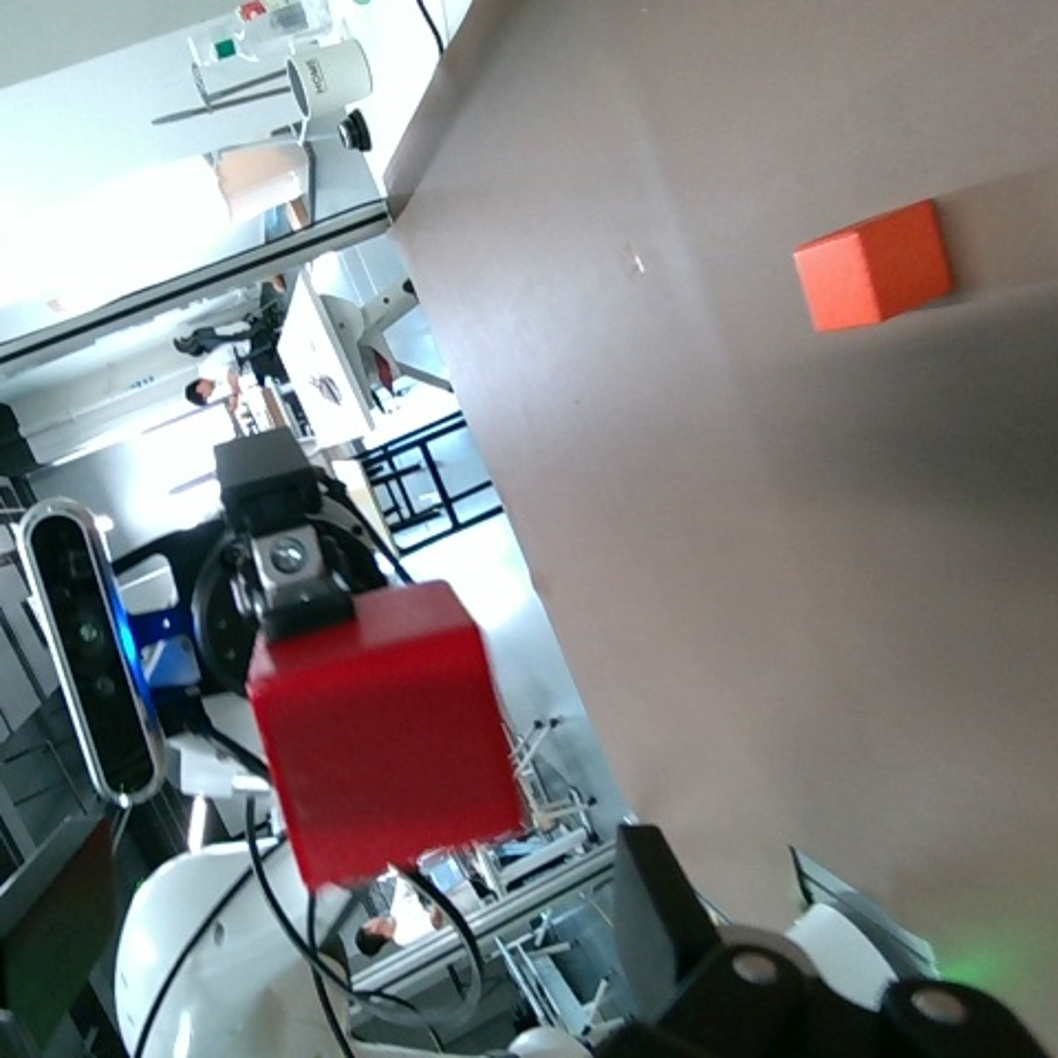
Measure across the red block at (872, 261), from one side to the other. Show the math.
True size: about 4.9 cm
Edges: (860, 224), (890, 316)
Size in the image = sqrt((890 - 860)^2 + (316 - 224)^2) = 97 px
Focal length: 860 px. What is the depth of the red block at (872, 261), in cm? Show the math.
Depth = focal length * true size / size in the image = 860 * 4.9 / 97 = 43.4 cm
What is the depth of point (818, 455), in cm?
59.5
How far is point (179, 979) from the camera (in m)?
0.542
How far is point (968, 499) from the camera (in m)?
0.485
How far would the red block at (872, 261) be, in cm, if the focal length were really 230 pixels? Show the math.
Depth = focal length * true size / size in the image = 230 * 4.9 / 97 = 11.6 cm
